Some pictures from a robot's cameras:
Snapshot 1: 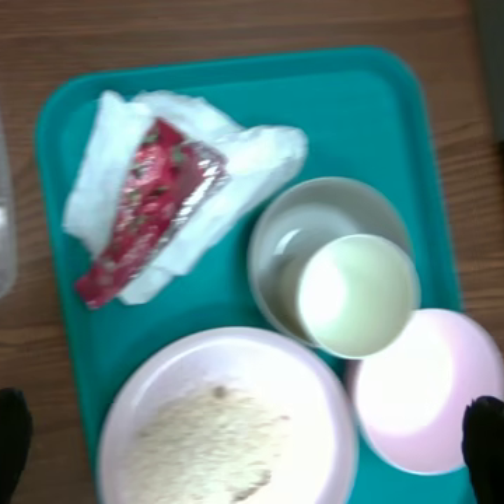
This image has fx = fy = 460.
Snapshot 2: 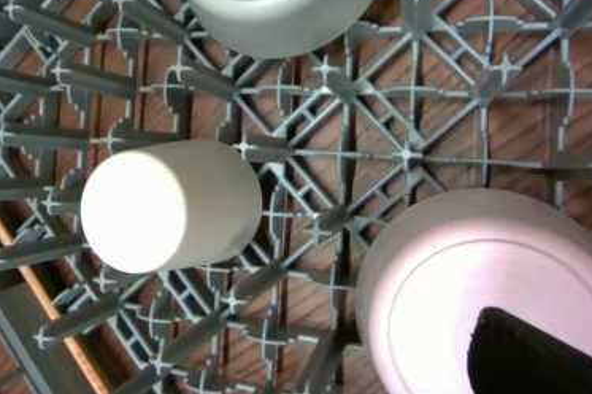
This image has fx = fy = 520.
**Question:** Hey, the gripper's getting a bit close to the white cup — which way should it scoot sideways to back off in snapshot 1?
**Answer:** Left.

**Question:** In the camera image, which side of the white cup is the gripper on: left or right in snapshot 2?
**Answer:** Right.

